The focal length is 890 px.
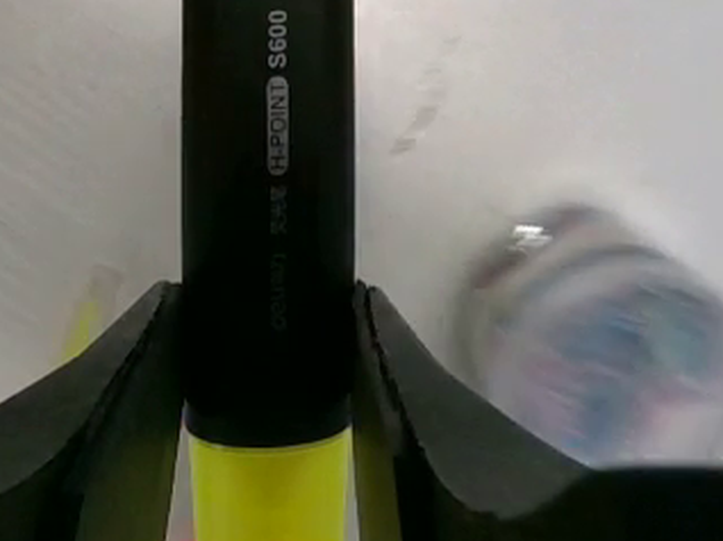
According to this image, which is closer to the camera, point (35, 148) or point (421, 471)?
point (421, 471)

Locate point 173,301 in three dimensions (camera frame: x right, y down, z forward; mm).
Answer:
(-29, 5, 135)

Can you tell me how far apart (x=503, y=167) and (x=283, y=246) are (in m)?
0.12

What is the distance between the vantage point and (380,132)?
0.23 metres

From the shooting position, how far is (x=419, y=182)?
23.8 cm

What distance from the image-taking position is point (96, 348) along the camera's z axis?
108 mm

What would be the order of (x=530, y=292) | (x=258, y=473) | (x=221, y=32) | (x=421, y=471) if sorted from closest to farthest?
(x=421, y=471) < (x=221, y=32) < (x=258, y=473) < (x=530, y=292)

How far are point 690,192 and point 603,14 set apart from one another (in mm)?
56

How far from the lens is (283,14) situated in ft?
0.40

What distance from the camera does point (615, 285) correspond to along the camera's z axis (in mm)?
202

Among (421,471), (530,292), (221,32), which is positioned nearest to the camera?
(421,471)

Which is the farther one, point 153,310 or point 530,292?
point 530,292

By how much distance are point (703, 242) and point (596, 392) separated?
70 mm

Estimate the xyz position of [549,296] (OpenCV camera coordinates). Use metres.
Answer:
(0.042, 0.006, 0.206)

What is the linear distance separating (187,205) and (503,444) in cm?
6.7

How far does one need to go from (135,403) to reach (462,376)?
6.71 inches

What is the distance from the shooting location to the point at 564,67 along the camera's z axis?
235 millimetres

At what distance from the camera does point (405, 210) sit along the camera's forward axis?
0.24 m

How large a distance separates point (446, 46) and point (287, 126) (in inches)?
4.47

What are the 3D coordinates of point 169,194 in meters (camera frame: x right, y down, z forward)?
(-0.050, -0.020, 0.228)

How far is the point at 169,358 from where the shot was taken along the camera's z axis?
0.353 ft

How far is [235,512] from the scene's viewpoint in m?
0.15
